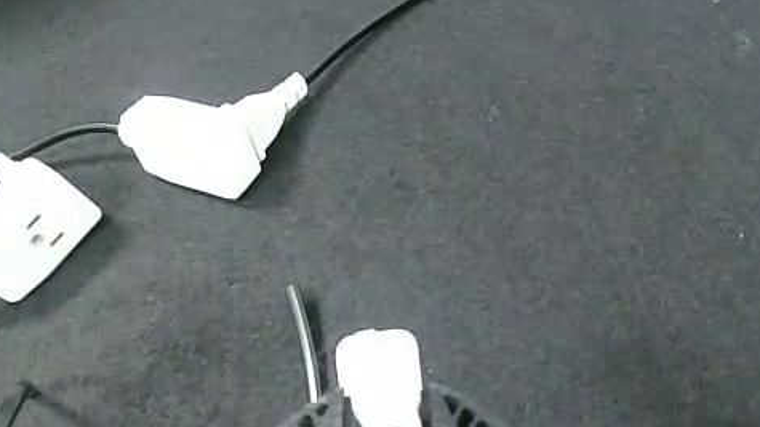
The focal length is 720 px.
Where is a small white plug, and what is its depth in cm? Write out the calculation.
Position in the image: (207, 149)
Edge pixels: (212, 106), (226, 197)
Span in pixels = √((226 − 212)² + (197 − 106)²) = 92 px
True span ≈ 3.4 cm
Depth = focal length × true span / span in pixels = 720 × 3.4 / 92 = 26.6 cm
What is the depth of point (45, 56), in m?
0.351
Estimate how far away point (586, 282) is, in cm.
23.6
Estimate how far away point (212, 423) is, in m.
0.237
